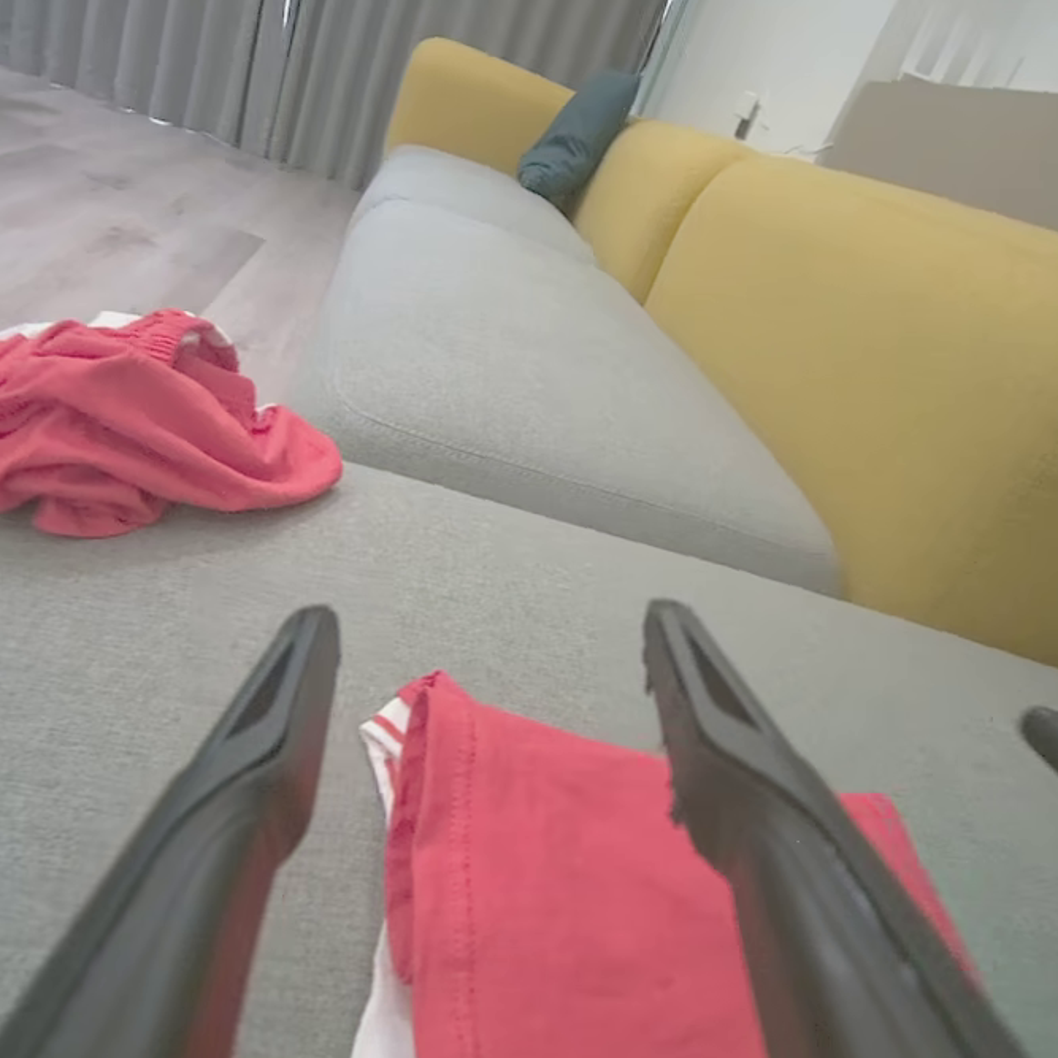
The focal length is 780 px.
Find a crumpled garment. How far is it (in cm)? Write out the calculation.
Position in the image: (107, 424)
Opposite edges: (83, 324), (116, 535)
Size in pixels = √((116 - 83)² + (535 - 324)²) = 214 px
Real size ≈ 9.0 cm
Depth = focal length × real size / size in pixels = 780 × 9.0 / 214 = 32.8 cm
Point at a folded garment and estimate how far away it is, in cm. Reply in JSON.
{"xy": [565, 906], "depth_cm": 21.8}
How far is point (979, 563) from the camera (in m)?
0.707
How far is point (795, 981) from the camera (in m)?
0.061
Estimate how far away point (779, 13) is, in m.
2.105
